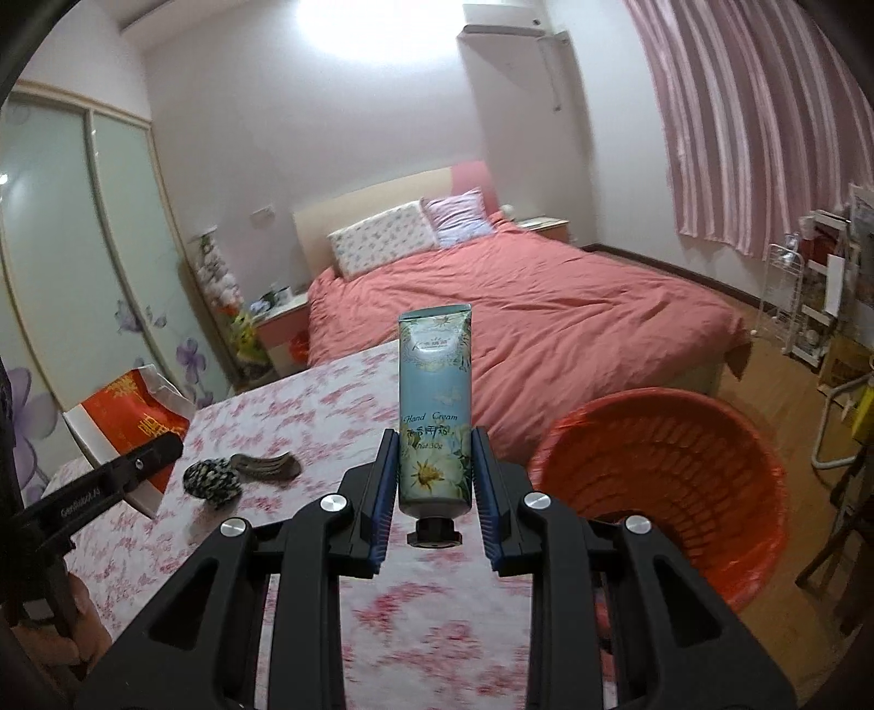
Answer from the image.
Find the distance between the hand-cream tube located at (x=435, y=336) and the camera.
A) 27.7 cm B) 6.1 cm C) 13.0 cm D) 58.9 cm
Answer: C
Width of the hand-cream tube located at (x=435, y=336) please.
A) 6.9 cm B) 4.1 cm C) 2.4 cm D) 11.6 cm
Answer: C
